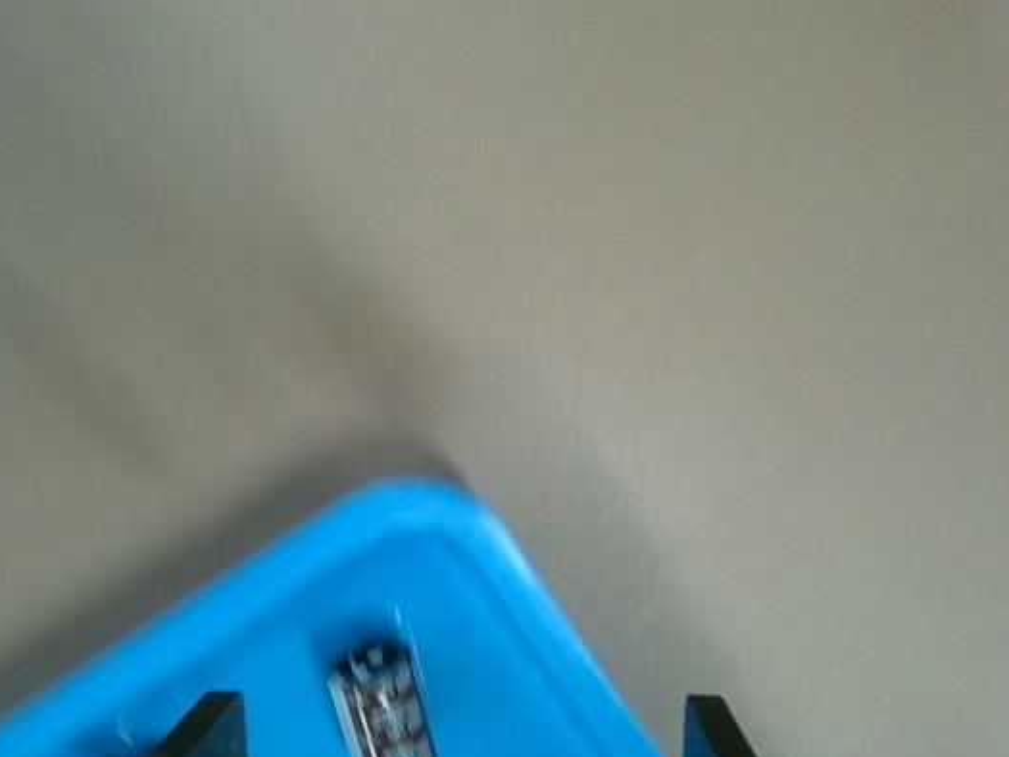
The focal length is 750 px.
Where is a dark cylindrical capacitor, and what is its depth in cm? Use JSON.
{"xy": [375, 686], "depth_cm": 24.8}
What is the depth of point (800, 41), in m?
0.245
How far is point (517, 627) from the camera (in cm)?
26.3
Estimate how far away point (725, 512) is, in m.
0.284
